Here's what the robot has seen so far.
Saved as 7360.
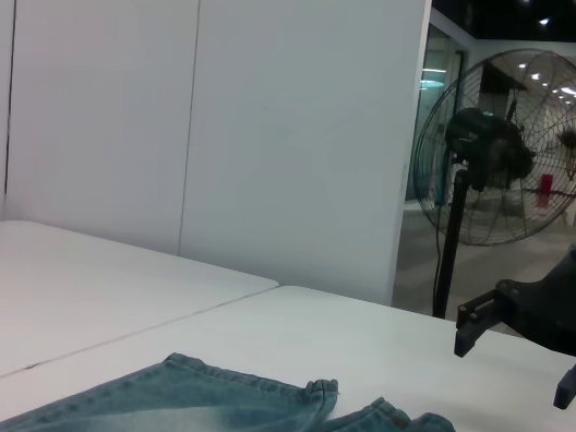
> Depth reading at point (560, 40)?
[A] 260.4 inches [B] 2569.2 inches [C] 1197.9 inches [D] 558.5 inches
A
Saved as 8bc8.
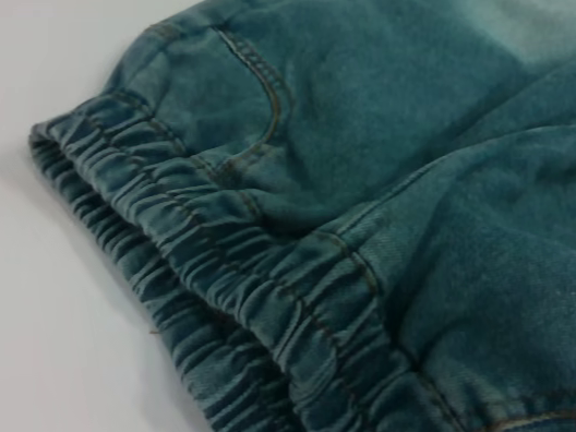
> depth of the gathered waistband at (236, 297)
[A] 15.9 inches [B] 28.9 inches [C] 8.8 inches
C
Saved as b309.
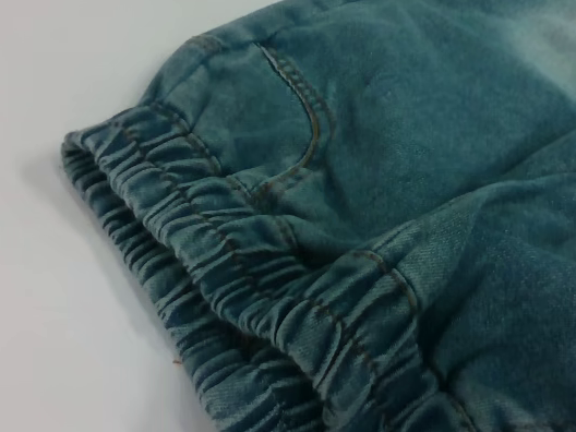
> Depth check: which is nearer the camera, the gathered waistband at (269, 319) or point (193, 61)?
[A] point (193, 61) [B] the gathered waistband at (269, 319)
B
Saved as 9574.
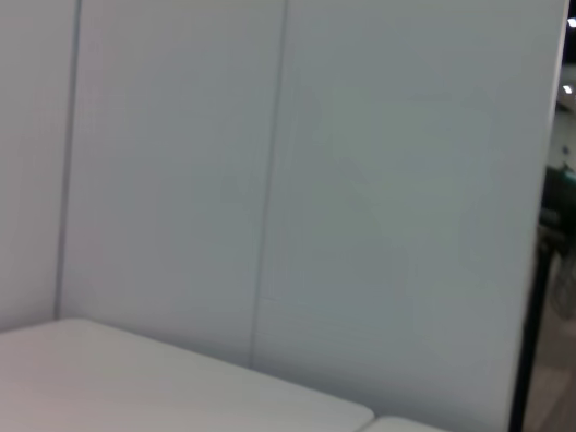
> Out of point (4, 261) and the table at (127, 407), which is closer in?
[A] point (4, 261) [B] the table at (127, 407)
B
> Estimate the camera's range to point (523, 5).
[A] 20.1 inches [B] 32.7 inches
B
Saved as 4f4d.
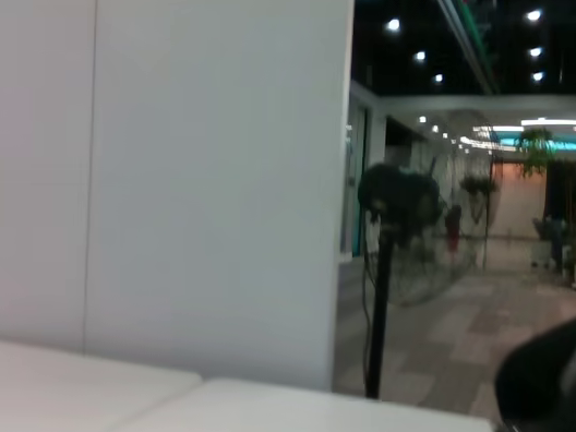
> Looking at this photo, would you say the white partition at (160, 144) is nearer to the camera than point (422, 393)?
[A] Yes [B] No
A
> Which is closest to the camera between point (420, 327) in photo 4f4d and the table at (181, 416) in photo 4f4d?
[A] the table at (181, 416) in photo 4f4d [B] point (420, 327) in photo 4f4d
A
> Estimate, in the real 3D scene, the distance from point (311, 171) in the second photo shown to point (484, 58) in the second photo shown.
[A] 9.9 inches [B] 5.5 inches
B
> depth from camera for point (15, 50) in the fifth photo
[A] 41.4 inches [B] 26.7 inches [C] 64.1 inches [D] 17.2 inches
A
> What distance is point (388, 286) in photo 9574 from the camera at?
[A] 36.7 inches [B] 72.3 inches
A
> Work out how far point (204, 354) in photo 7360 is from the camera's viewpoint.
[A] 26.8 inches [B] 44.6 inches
A
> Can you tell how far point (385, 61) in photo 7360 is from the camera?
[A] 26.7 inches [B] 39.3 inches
B
